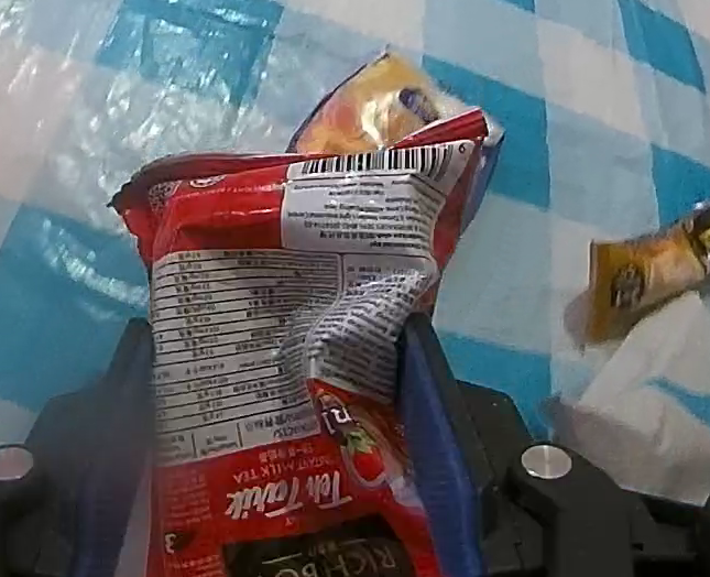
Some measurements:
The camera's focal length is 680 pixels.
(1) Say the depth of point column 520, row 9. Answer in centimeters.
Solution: 28.9 cm
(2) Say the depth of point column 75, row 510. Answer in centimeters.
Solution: 7.5 cm
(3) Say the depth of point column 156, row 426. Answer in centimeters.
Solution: 10.9 cm
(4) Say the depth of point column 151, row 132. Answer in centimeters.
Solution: 19.7 cm
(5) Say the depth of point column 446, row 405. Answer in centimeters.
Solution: 9.6 cm
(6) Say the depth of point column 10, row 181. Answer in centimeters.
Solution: 17.4 cm
